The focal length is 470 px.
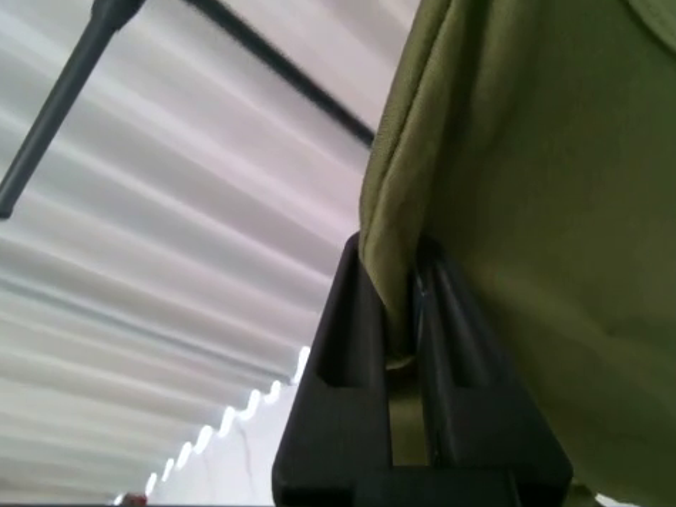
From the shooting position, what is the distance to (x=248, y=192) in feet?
4.366

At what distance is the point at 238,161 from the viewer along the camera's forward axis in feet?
4.127

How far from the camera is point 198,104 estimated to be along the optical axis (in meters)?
1.136

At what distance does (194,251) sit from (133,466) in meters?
1.431

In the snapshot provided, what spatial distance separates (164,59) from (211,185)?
0.350 m

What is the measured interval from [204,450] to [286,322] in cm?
95.0

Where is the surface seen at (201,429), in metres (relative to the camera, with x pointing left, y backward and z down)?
(0.626, -2.107, 0.805)

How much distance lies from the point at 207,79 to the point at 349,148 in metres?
0.406

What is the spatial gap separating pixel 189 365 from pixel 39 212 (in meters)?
0.788

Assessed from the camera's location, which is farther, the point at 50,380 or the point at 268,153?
the point at 50,380

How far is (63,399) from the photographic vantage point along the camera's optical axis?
5.846ft

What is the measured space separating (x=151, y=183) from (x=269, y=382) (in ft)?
3.367

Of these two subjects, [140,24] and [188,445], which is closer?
[140,24]

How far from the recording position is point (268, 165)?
4.209 feet

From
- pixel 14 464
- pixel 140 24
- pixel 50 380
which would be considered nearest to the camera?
pixel 140 24

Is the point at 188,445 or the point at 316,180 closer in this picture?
the point at 316,180

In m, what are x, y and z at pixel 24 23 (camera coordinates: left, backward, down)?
(0.648, -0.961, -0.476)

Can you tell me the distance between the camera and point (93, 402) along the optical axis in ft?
5.994

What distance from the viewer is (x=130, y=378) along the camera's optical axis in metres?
1.763

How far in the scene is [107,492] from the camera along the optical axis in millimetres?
2357

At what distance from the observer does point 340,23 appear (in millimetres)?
1074

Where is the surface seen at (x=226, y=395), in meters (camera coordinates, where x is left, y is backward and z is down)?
(0.470, -1.951, 0.600)

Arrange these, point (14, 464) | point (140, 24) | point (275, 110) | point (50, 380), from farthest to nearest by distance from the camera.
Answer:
point (14, 464)
point (50, 380)
point (275, 110)
point (140, 24)
